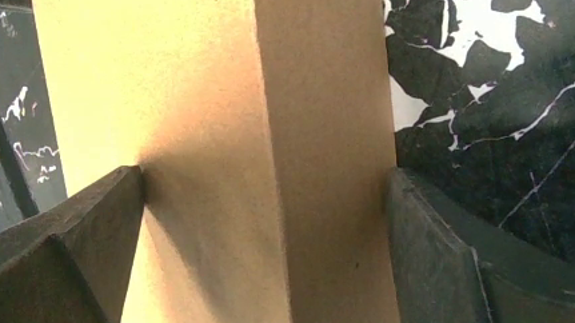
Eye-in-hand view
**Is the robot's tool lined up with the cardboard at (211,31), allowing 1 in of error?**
Nope

